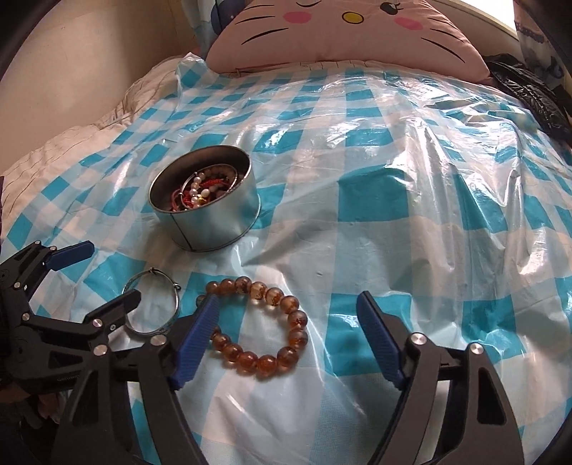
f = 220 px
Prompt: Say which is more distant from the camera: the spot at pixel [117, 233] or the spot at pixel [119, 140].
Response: The spot at pixel [119, 140].

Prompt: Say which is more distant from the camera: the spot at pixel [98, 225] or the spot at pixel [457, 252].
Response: The spot at pixel [98, 225].

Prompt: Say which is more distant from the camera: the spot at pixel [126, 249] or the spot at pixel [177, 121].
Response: The spot at pixel [177, 121].

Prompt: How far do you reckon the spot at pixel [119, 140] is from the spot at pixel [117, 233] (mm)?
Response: 353 millimeters.

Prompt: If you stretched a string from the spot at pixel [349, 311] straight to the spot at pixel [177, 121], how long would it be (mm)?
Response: 551 millimeters.

